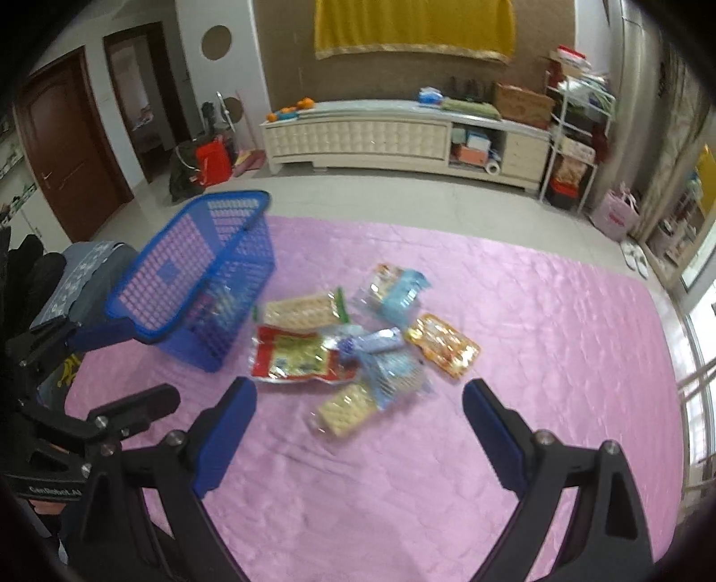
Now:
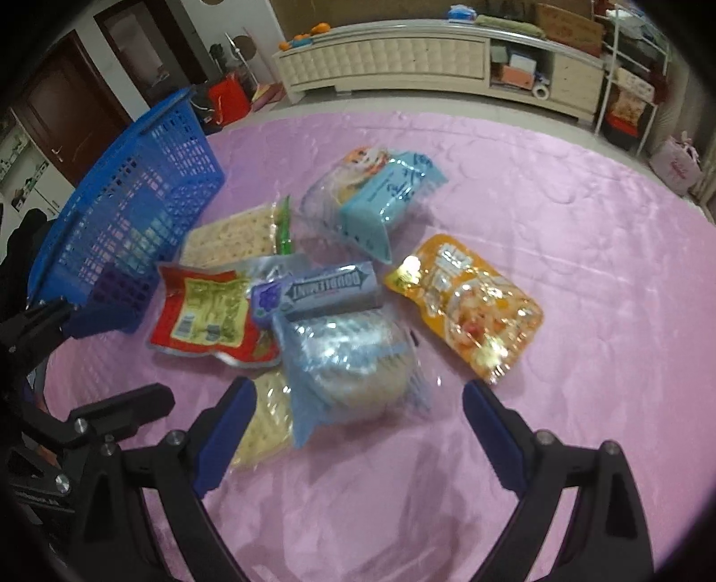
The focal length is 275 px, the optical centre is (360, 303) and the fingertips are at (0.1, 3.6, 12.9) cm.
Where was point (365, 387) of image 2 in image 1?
[407, 383]
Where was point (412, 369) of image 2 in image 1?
[423, 375]
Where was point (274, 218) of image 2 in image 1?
[333, 302]
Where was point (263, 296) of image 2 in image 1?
[344, 346]
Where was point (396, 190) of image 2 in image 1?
[407, 292]
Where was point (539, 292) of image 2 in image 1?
[478, 338]
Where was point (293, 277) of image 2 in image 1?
[359, 336]
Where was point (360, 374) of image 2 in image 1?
[404, 377]
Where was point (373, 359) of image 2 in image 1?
[408, 371]
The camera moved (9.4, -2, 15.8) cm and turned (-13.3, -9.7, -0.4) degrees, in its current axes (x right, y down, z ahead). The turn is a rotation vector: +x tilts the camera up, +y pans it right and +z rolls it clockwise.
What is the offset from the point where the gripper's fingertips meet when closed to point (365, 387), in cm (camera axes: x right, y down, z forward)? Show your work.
Match in image 1: (407, 383)
Lens distortion: small
Without the rotation = (407, 383) rotated by (13.3, 9.7, 0.4) degrees = (454, 319)
Disparity in x = 454 − 365 = 89 px
Pixels from centre = 454 − 360 = 94 px
Depth = (focal length × move right − pixels from centre × move ahead) / disparity = (275 × 9.4 − 94 × 15.8) / 89 = (2585 − 1485.2) / 89 = 1099.8 / 89 = 12.4 cm
Right of the camera ≈ 0.2 cm
Down from the camera ≈ 4.0 cm
Offset = (right, down, depth) − fingertips = (0.2, 4.0, 12.4) − (0.1, 3.6, 12.9) = (0.1, 0.4, -0.5) cm
If I closed now, would that point be between the fingertips? yes
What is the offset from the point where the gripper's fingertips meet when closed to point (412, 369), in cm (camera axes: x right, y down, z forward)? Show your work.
Match in image 1: (423, 375)
Lens distortion: small
Without the rotation = (423, 375) rotated by (13.3, 9.7, 0.4) degrees = (471, 312)
Disparity in x = 471 − 412 = 59 px
Pixels from centre = 471 − 360 = 111 px
Depth = (focal length × move right − pixels from centre × move ahead) / disparity = (275 × 9.4 − 111 × 15.8) / 59 = (2585 − 1753.8) / 59 = 831.2 / 59 = 14.1 cm
Right of the camera ≈ 2.8 cm
Down from the camera ≈ 3.5 cm
Offset = (right, down, depth) − fingertips = (2.8, 3.5, 14.1) − (0.1, 3.6, 12.9) = (2.7, -0.1, 1.2) cm
If I closed now, would that point be between the fingertips? maybe
